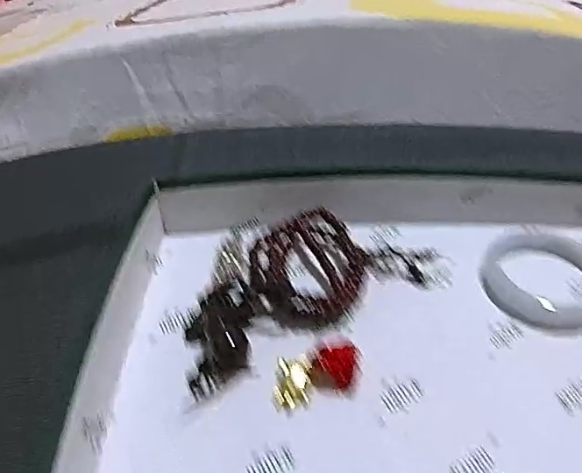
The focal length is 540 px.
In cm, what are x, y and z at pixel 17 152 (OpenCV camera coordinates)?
(-27.5, -9.6, 49.5)

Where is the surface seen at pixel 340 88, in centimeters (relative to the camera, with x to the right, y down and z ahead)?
(3.9, -12.9, 45.5)

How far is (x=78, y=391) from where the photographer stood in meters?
0.182

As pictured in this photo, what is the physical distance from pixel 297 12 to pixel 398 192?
0.941 feet

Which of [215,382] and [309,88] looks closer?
[215,382]

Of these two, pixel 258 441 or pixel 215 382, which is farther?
pixel 215 382

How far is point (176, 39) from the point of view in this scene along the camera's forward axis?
0.465 metres

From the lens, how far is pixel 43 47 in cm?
53.7

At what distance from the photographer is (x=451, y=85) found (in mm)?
441

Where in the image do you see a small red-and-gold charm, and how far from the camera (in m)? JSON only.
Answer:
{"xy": [321, 368], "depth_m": 0.206}

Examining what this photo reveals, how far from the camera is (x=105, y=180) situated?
0.395m

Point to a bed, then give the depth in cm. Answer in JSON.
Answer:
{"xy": [364, 48], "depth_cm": 44.4}

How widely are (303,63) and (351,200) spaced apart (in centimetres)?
21.2

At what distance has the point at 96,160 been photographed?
1.423 feet

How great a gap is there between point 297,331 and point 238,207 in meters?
0.089

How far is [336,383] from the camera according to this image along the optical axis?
205 millimetres

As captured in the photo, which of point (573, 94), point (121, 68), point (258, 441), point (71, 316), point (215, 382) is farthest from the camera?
point (121, 68)

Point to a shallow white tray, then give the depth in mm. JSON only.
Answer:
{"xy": [451, 418], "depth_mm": 189}

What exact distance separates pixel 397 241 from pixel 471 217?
0.046 metres

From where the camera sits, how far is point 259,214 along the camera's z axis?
295mm
